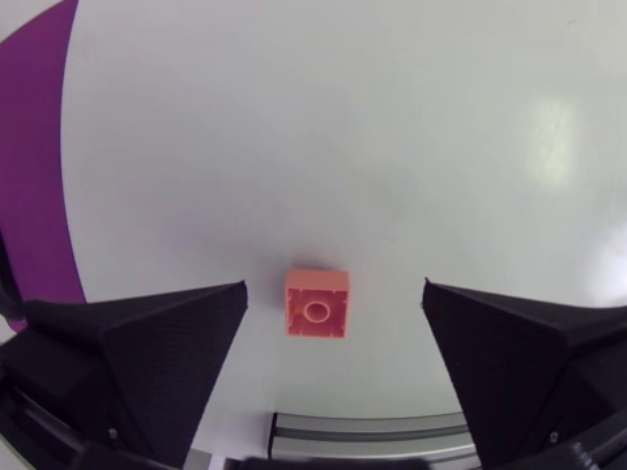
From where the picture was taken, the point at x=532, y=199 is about 0.141 m away.
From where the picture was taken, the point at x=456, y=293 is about 0.082 m away.
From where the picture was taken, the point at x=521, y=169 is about 0.136 m away.
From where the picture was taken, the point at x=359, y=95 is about 0.132 m away.
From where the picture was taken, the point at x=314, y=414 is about 0.206 m away.
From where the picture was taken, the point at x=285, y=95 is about 0.134 m away.
